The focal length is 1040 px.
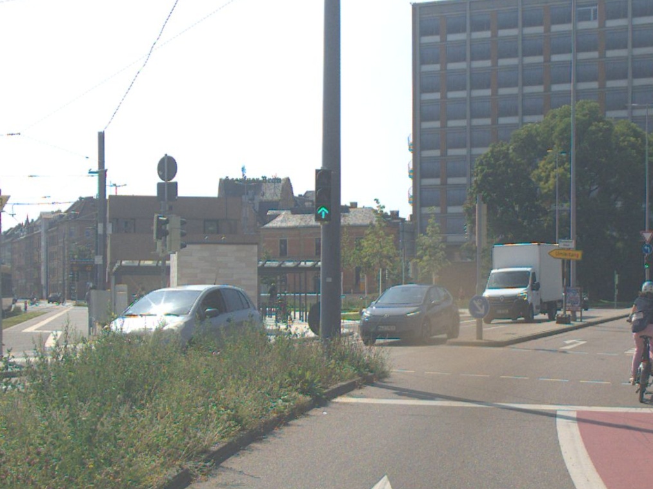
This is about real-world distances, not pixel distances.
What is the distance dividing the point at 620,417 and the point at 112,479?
7.97m

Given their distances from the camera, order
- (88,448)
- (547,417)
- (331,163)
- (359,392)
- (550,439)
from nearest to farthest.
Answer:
(88,448), (550,439), (547,417), (359,392), (331,163)

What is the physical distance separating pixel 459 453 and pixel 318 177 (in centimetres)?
808

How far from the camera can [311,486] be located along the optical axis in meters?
7.89

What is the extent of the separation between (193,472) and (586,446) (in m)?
4.13

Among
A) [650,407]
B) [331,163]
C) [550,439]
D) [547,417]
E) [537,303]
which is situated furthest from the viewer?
[537,303]

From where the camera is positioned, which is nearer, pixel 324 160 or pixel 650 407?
pixel 650 407

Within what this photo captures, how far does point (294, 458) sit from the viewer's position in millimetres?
9125

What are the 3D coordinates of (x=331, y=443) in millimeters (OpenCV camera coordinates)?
(50, 1840, 10034)

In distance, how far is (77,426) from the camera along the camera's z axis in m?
6.57

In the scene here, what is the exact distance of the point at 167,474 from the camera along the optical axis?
7022 millimetres

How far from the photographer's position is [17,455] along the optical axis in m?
6.44

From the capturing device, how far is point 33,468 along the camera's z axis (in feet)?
19.4

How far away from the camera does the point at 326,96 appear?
56.3 feet

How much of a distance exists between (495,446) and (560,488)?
6.61 feet

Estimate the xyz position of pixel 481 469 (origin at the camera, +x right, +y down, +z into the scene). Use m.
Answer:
(1.32, 1.83, 8.78)

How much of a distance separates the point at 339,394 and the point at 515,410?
2.50m

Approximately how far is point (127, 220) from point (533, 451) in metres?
64.3

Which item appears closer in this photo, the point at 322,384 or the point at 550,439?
the point at 550,439

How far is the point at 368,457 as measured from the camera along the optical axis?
30.4ft

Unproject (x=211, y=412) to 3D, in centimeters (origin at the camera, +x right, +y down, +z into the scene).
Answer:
(-100, 140, 904)

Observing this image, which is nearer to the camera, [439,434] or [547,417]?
[439,434]

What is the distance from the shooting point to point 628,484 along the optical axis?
8149 mm
